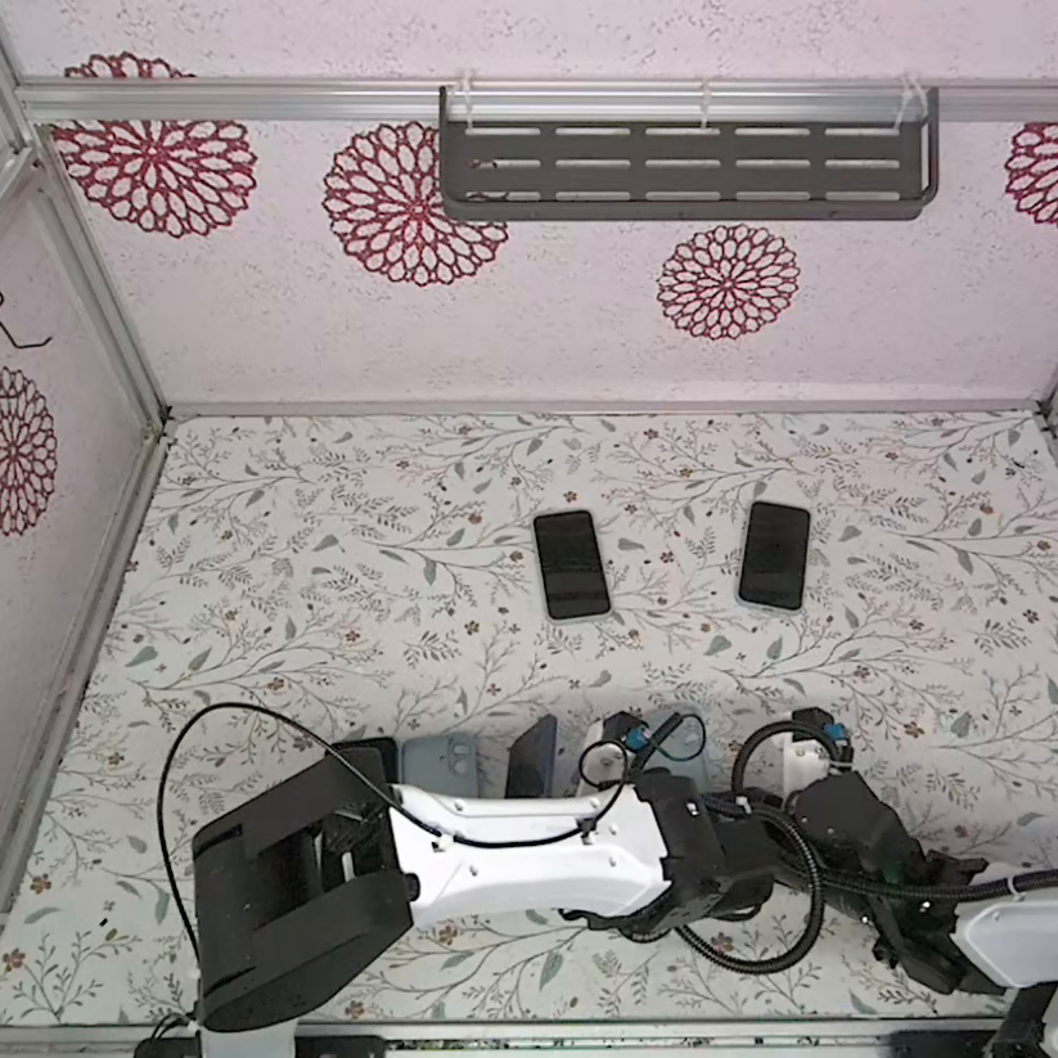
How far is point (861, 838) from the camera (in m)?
0.666
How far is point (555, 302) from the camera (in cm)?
116.9
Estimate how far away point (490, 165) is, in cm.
101.8
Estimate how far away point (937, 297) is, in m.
1.164
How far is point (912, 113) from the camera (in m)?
0.942
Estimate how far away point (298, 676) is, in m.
0.998
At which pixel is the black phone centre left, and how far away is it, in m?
(572, 573), 1.069 m
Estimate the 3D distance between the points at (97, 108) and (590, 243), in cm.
52.3
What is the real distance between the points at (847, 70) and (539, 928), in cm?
86.2
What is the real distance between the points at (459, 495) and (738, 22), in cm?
58.8
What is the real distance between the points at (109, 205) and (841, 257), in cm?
82.6
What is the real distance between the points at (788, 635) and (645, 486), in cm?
25.2
